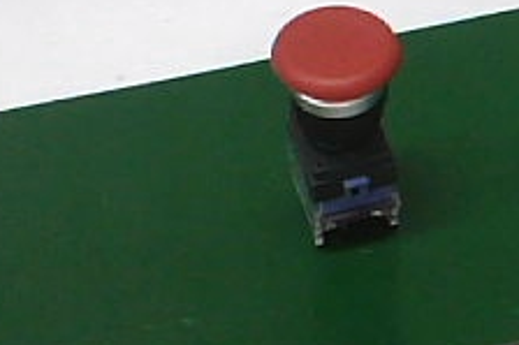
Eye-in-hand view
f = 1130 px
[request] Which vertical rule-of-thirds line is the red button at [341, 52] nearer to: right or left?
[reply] right
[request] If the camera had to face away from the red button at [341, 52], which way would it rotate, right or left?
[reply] left
